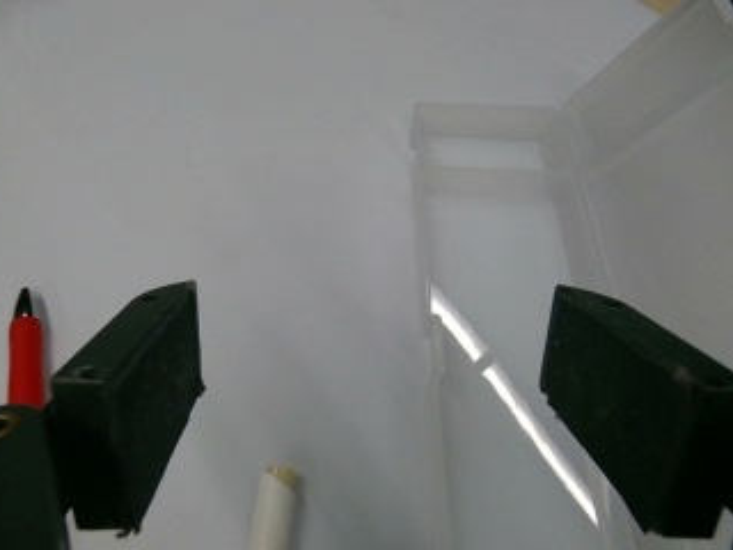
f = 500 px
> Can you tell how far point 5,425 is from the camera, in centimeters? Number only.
6.0
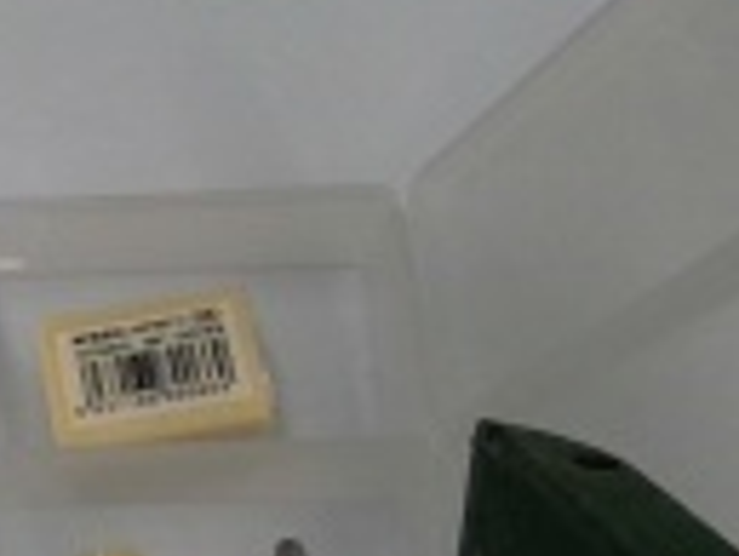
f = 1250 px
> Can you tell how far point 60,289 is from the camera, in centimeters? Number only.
20.3
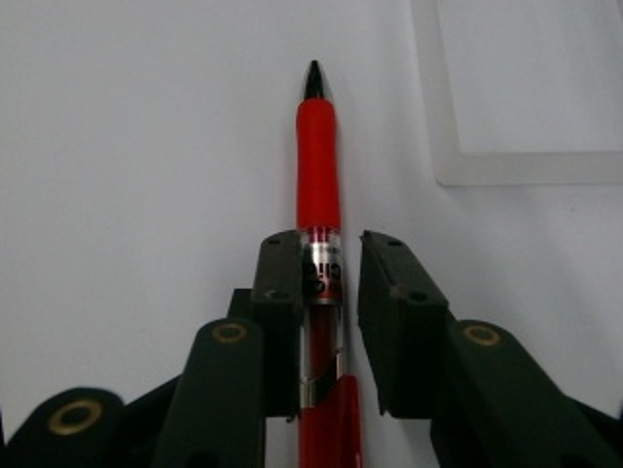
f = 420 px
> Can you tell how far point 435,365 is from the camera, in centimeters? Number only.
7.2
